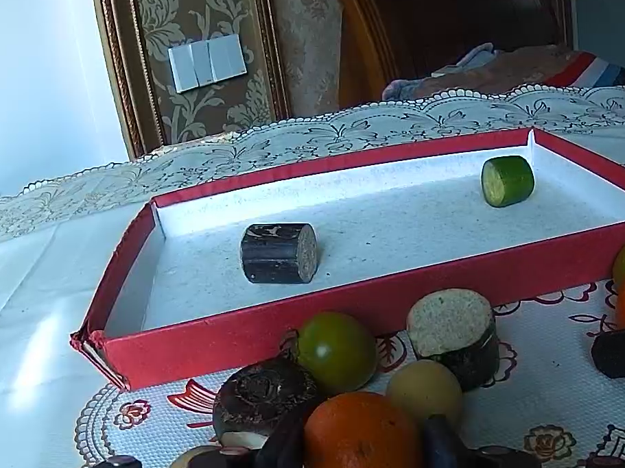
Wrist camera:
(1) If the column index for the cut dark cylinder near [455, 331] were accidentally copied from the green tomato near [337, 350], would it be too small or too large, with columns numbered left to right?
(A) too large
(B) too small
Solution: B
(2) Which side edge of the image, right or left, would the tan ball fruit near [425, 390] reach if pushed sideways along the longest route out?
(A) right
(B) left
Solution: B
(3) If the orange near [366, 462] were moved to exactly where the green tomato near [337, 350] is, would it look smaller in the photo?
(A) no
(B) yes
Solution: B
